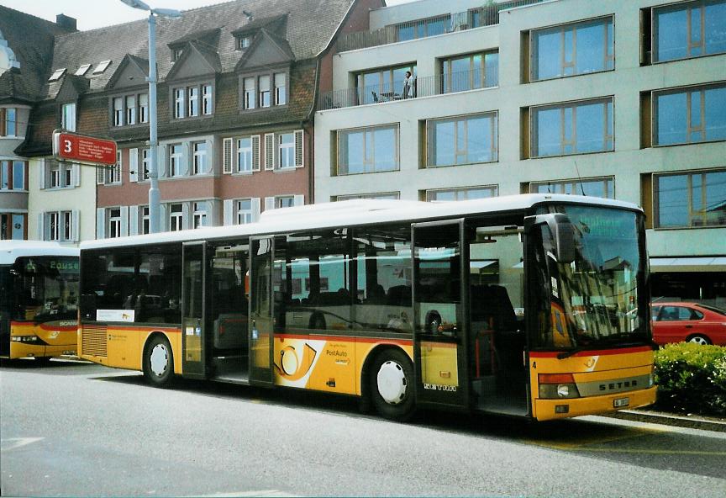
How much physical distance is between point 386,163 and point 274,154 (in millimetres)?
6231

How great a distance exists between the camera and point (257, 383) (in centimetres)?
1431

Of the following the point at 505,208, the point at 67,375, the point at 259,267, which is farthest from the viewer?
the point at 67,375

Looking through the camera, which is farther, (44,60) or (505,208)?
(44,60)

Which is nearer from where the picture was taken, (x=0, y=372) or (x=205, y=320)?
(x=205, y=320)

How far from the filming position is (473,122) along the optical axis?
132 ft

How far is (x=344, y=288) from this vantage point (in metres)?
12.8

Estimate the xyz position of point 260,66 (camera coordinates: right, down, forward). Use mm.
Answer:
(-5068, -8957, 46062)

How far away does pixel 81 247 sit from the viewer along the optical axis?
19031mm

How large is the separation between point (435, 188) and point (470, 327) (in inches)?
1190

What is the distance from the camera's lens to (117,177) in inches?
2030

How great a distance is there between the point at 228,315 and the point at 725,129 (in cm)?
2552

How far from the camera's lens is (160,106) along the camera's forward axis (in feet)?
164

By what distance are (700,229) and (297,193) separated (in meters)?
18.8

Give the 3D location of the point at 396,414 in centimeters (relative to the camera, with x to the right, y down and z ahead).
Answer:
(42, 211, 1195)

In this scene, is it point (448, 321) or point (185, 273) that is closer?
point (448, 321)

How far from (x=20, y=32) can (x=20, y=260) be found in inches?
1637

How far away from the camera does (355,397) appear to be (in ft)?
48.4

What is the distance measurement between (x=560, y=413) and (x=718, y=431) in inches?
87.7

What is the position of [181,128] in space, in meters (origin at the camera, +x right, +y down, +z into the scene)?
(-9.36, -6.23, 48.34)

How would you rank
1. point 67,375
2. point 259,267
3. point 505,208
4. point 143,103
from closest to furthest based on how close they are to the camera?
point 505,208 < point 259,267 < point 67,375 < point 143,103

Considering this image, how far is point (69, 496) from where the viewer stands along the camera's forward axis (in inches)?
286

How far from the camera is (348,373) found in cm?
1270
